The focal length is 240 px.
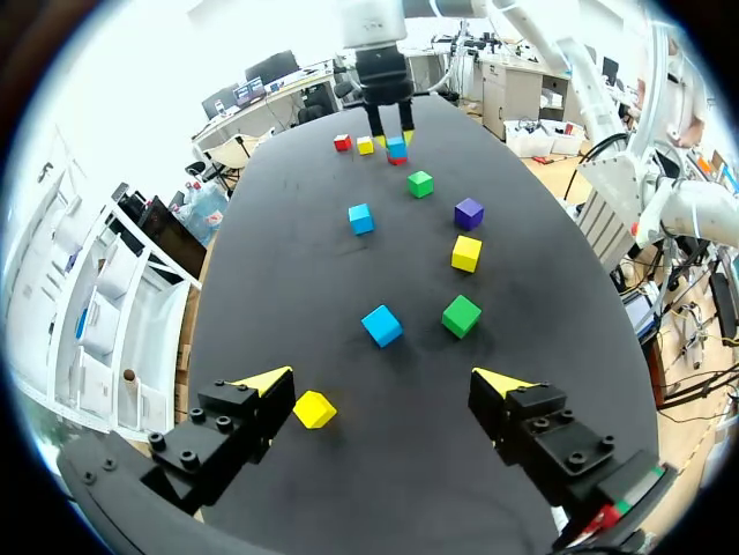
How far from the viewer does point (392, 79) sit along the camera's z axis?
24.5 centimetres

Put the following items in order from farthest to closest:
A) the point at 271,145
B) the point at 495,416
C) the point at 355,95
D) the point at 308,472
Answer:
the point at 355,95
the point at 271,145
the point at 308,472
the point at 495,416

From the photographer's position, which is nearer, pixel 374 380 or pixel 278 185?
pixel 374 380

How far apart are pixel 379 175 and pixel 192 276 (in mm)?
1715

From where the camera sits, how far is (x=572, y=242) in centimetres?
28.4

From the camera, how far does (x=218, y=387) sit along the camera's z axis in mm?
67

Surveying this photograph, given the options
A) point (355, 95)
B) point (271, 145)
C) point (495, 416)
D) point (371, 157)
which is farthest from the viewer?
point (355, 95)

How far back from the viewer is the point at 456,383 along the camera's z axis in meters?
0.235

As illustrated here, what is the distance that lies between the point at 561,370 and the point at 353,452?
0.251m

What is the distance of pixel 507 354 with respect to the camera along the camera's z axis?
237 mm

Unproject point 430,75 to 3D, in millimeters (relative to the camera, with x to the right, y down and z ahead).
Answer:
(573, -2421, 2034)

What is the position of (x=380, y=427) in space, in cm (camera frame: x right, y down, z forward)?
(-0.1, 15.3, 22.7)

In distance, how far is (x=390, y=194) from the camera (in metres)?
0.400

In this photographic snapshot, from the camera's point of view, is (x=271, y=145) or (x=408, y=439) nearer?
(x=408, y=439)

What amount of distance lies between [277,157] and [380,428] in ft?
2.326

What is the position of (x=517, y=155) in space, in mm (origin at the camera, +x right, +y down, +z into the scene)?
(1118, -1042, 1563)

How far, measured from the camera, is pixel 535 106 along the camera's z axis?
1.353 m

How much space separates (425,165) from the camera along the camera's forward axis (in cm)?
42.9

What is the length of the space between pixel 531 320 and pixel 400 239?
0.689 ft

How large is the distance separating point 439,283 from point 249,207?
0.458 meters

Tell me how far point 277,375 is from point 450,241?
291 millimetres

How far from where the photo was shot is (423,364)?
25.3 centimetres

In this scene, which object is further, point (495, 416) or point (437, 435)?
point (437, 435)
